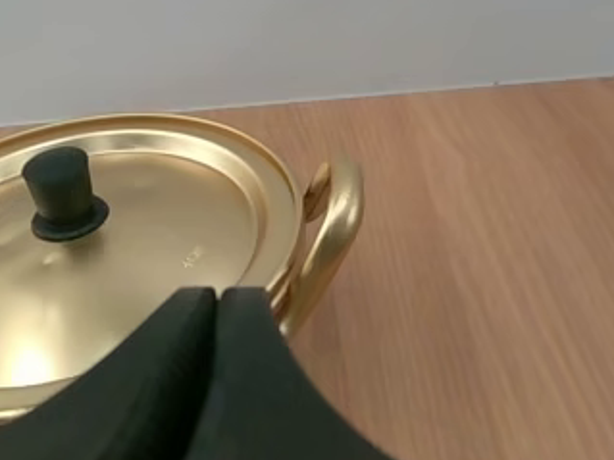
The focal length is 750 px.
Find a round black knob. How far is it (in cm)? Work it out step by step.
Position in the image: (72, 212)
Opposite edges: (50, 148), (76, 237)
Span in pixels = √((76 − 50)² + (237 − 148)²) = 93 px
Real span ≈ 3.2 cm
Depth = focal length × real span / span in pixels = 750 × 3.2 / 93 = 25.8 cm
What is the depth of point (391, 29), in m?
0.483
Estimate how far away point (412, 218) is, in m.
0.381
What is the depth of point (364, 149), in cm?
44.5
